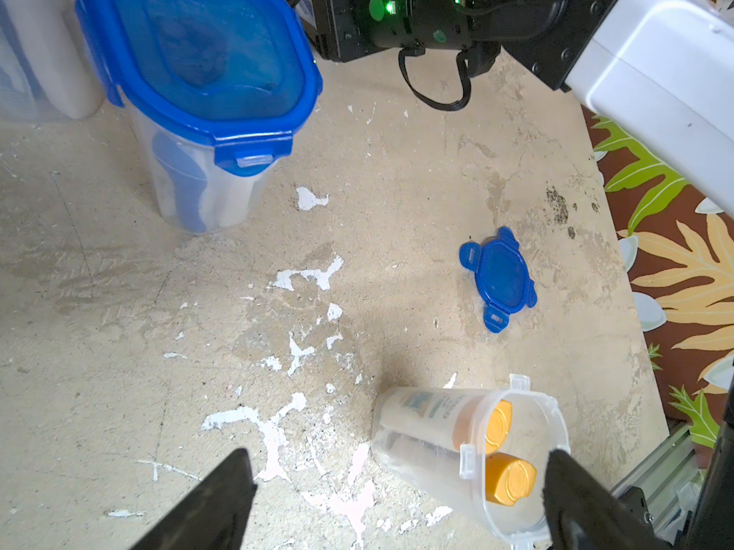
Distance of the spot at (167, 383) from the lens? 24.2 cm
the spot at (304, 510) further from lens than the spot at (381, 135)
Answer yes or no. no
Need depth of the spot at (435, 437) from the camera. 22.4 cm
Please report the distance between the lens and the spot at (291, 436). 26.9 cm
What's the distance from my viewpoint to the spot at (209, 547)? 7.9 cm
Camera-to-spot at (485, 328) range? 38.0 cm
